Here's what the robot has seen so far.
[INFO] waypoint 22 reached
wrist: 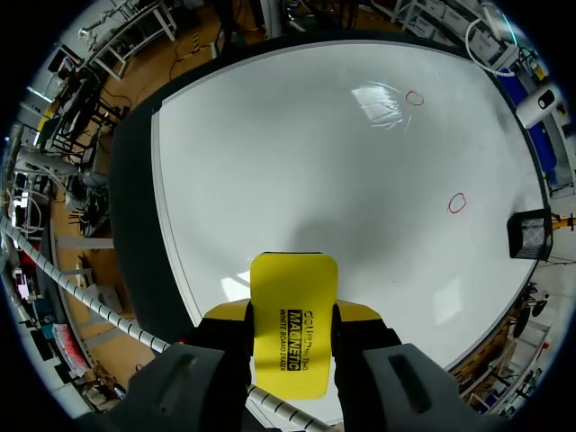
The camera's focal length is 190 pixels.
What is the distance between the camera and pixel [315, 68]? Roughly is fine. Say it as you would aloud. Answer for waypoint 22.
twenty-one centimetres

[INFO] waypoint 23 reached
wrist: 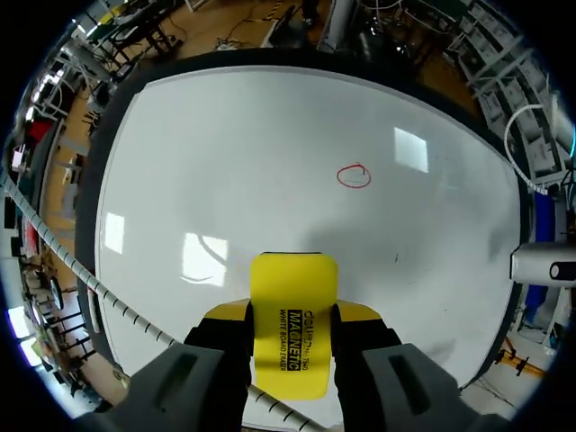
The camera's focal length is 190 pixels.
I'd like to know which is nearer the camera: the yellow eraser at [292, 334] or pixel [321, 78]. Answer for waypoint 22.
the yellow eraser at [292, 334]

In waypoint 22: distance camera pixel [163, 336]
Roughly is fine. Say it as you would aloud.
nineteen centimetres

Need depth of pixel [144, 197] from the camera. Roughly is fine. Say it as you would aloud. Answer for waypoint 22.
twenty-one centimetres

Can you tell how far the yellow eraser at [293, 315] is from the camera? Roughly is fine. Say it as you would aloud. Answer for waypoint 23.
nine centimetres

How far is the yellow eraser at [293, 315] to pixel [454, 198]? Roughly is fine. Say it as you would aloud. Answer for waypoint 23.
twenty-seven centimetres

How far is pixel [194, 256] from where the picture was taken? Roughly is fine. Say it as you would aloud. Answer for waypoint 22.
nineteen centimetres

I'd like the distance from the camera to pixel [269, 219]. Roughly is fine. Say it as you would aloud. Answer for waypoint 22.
nineteen centimetres

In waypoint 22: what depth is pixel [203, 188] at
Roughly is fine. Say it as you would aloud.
twenty centimetres

